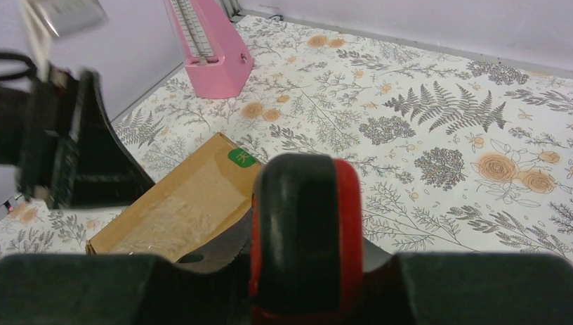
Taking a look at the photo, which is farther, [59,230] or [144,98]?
[144,98]

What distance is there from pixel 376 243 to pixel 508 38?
37.6 centimetres

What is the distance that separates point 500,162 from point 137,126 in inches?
22.88

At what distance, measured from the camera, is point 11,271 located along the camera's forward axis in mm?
34

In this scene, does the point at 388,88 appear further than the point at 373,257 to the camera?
Yes

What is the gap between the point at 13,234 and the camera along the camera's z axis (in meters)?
0.485

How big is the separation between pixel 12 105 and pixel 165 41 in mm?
571

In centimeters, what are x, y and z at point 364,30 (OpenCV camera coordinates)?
(15.4, -26.1, 59.8)

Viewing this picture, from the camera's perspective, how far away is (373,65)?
1.666 feet

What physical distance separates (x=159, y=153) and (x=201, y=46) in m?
0.190

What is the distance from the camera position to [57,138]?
209 millimetres

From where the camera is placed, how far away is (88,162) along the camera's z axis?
0.217 m

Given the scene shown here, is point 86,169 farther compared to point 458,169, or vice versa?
point 458,169

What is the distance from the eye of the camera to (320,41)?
587mm

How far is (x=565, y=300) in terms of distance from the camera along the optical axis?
0.031m

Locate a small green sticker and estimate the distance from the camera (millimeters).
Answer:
(241, 157), 202 millimeters

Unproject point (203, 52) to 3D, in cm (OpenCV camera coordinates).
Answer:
(-13.9, -18.4, 51.0)

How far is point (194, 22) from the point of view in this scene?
476 mm
